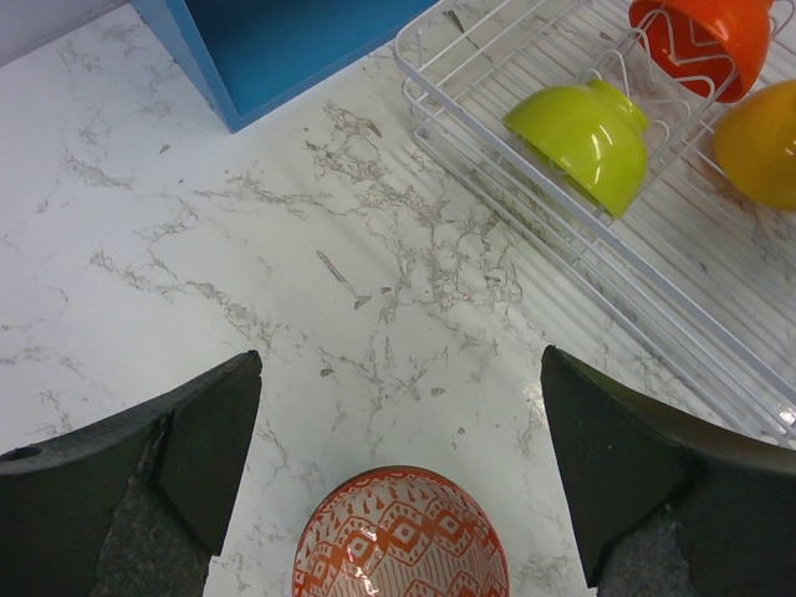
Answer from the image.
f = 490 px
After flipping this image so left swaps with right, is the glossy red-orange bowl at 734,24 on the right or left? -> left
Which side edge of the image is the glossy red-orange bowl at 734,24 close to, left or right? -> right
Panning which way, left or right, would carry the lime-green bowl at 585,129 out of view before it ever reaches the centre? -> left
